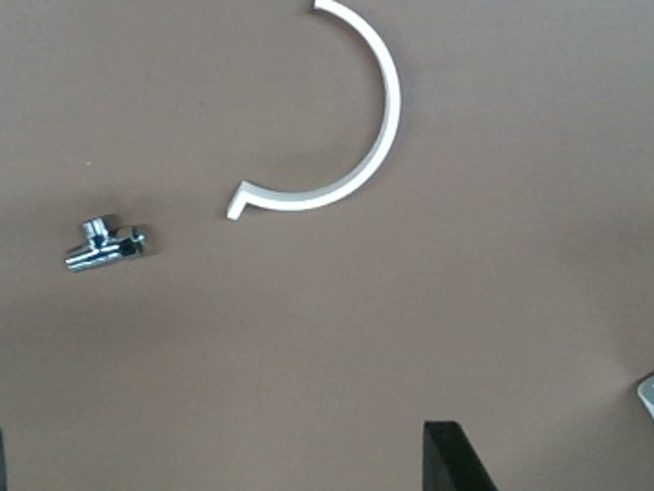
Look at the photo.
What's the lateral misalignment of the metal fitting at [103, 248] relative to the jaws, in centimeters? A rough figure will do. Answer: left 11 cm
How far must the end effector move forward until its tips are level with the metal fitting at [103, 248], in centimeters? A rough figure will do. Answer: 38 cm
